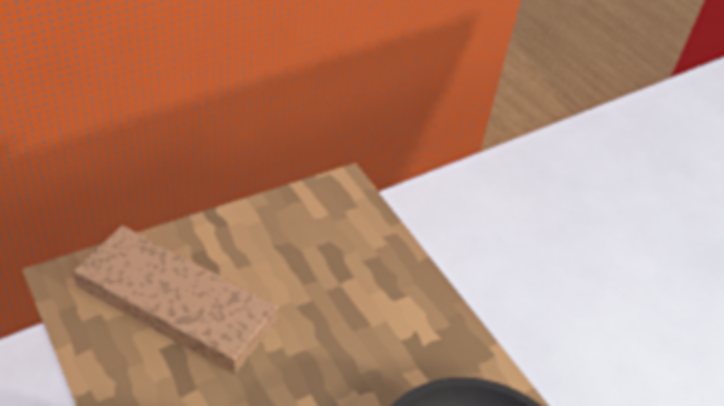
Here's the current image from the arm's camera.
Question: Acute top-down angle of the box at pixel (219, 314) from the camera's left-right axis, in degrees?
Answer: 28

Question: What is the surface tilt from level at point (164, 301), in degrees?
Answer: 0

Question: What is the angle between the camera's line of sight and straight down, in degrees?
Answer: 45

